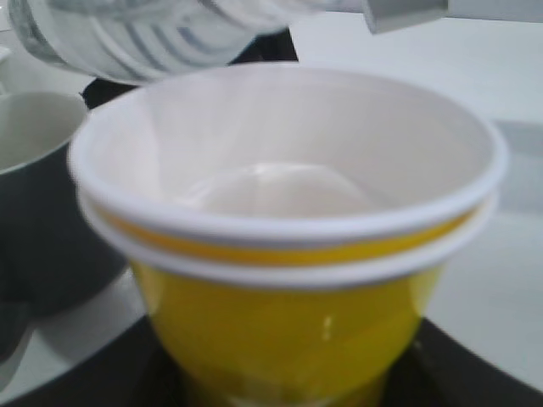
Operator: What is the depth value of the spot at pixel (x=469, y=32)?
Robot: approx. 475 mm
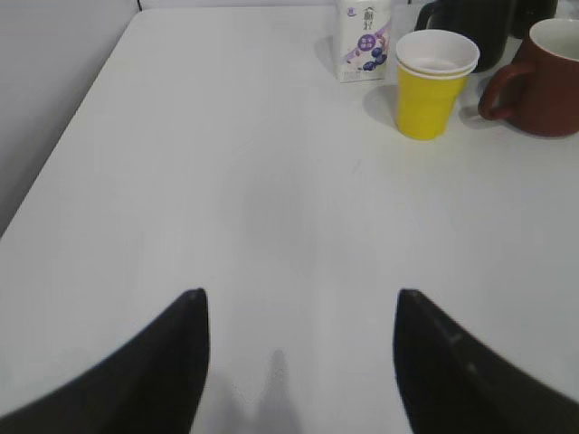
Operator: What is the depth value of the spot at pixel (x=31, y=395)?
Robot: approx. 284 mm
